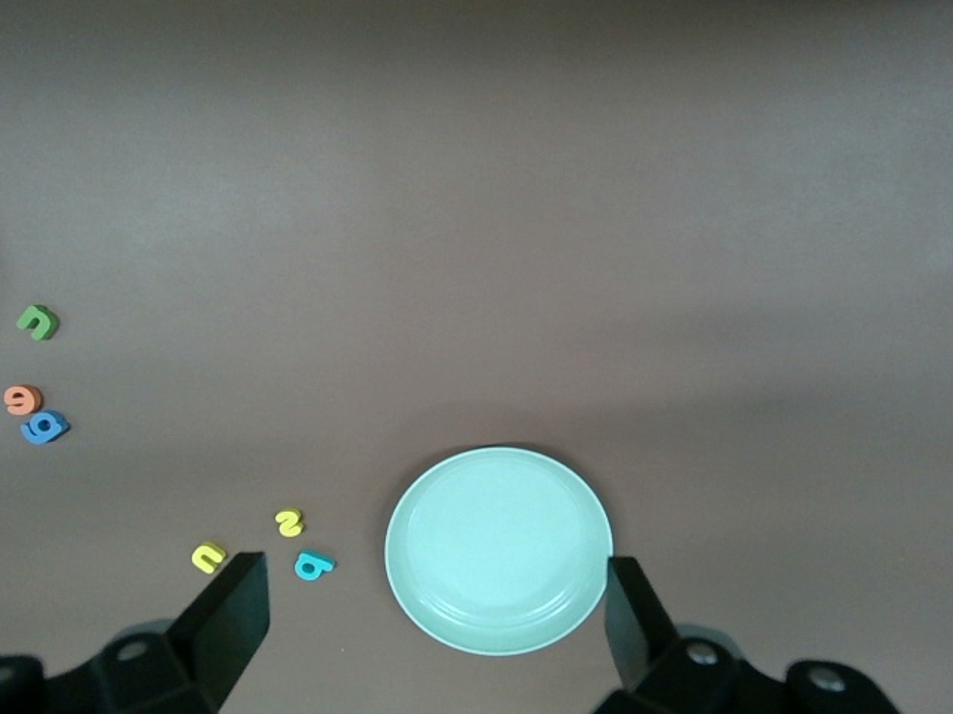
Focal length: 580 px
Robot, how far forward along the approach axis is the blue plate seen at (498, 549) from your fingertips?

34.0 centimeters

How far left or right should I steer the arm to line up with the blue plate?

3.0 centimeters right

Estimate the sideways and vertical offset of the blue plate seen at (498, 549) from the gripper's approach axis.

3.0 centimeters right, 15.2 centimeters down

